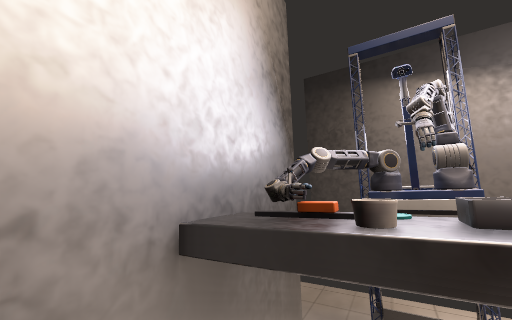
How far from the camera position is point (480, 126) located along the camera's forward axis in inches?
85.16

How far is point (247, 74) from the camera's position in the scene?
1.20 m

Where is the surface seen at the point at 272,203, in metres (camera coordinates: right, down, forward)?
(0.093, 0.246, 1.311)

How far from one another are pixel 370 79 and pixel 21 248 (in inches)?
120.57

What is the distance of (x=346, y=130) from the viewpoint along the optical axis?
108.82 inches

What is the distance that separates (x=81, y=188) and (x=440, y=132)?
140.3 cm

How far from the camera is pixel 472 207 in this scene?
1.602 ft

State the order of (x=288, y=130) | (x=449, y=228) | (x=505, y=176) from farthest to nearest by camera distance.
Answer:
(x=505, y=176)
(x=288, y=130)
(x=449, y=228)

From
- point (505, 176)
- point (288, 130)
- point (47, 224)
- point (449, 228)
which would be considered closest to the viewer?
point (47, 224)

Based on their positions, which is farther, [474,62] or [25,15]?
[474,62]

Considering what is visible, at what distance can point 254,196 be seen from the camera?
1.15 m

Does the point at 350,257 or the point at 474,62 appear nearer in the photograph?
the point at 350,257

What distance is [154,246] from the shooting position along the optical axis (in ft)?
2.14

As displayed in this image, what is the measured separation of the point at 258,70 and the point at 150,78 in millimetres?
750

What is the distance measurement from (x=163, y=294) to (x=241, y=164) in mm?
583

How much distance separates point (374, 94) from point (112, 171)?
2796 millimetres

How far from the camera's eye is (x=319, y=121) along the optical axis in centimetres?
294.0

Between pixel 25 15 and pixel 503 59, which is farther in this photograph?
pixel 503 59

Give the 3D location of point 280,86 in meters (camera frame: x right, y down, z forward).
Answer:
(0.166, -0.499, 1.575)

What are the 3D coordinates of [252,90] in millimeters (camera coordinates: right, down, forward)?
(-19, -369, 1230)

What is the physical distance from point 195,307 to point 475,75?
9.872 ft

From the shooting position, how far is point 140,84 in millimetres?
662

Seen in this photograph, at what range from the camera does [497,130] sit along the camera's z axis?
2.10m
